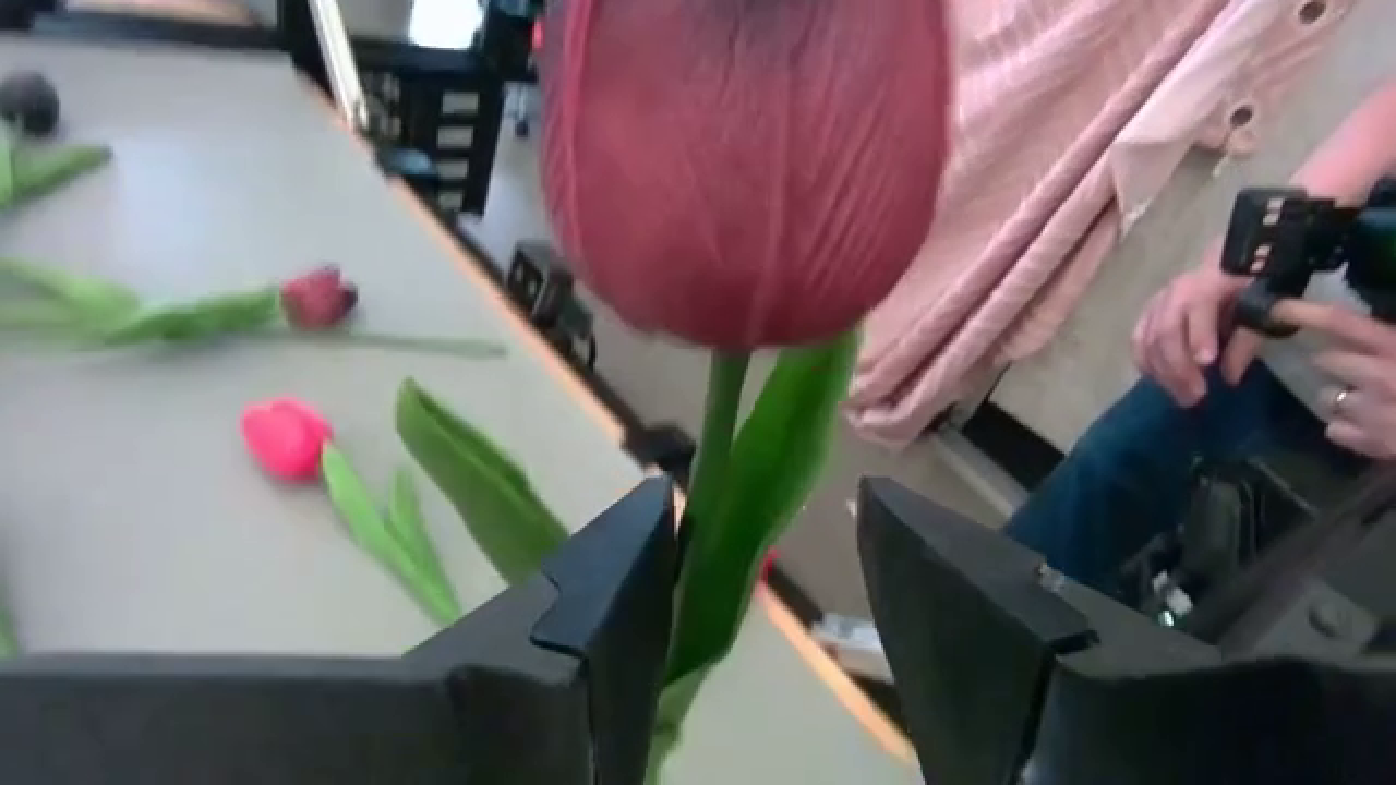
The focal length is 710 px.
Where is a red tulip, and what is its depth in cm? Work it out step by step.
Pixel: (289, 432)
Edges: (245, 440), (328, 440)
Size in the image = 328 - 245 = 83 px
Physical size ≈ 4.0 cm
Distance = focal length * physical size / size in the image = 710 * 4.0 / 83 = 34.2 cm
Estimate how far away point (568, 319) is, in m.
0.523
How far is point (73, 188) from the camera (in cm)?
46.5
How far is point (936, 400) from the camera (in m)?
1.975
